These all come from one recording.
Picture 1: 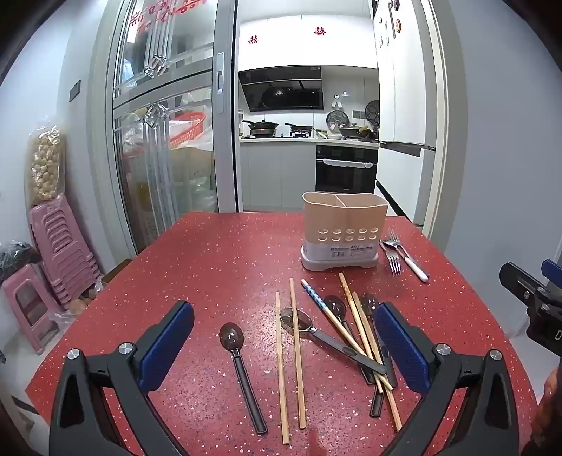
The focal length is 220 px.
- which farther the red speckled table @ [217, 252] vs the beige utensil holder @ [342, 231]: red speckled table
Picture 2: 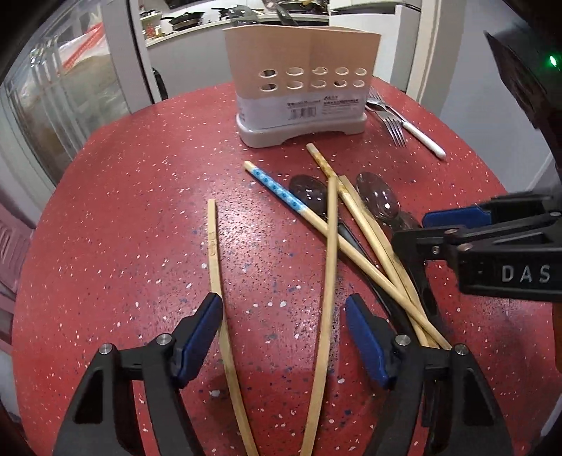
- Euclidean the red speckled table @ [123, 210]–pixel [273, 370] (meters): 0.20
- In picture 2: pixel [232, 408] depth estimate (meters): 0.09
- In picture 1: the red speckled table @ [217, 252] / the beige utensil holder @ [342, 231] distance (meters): 0.27
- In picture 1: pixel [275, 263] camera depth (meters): 0.43
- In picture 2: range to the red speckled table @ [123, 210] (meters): 0.18
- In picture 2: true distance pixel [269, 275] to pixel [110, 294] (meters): 0.13
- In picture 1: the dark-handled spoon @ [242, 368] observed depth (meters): 0.22
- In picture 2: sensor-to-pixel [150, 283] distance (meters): 0.14
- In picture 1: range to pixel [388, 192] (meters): 1.05
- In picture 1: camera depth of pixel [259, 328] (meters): 0.28
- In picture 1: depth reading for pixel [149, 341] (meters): 0.07
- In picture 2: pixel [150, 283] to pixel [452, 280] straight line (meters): 0.23
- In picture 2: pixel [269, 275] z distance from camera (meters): 0.14
